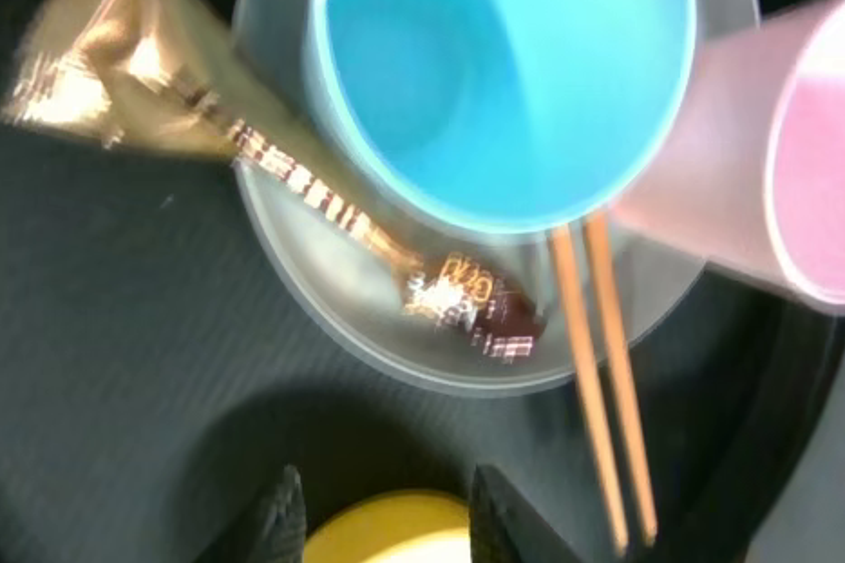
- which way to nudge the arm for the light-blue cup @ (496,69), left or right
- right
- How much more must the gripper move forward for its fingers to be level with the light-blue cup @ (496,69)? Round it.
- 12 cm
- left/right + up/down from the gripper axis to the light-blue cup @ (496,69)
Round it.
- 3 cm right, then 5 cm up
